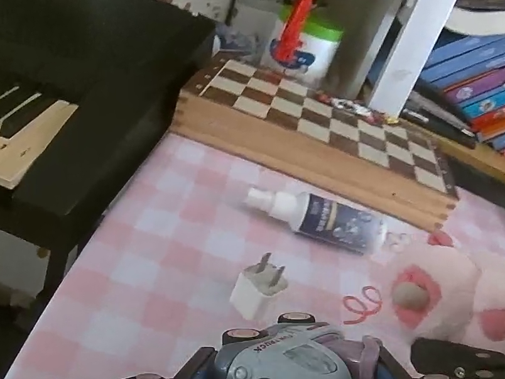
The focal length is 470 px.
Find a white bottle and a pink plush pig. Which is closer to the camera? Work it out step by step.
White bottle: at (326, 220), depth ≈ 36.6 cm
Pink plush pig: at (487, 300), depth ≈ 20.1 cm
Depths: 20.1 < 36.6
Closer: pink plush pig
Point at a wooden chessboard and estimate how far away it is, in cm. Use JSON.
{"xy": [242, 110], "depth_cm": 41.1}
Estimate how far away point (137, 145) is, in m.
0.373
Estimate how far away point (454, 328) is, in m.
0.210
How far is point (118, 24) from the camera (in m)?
0.447
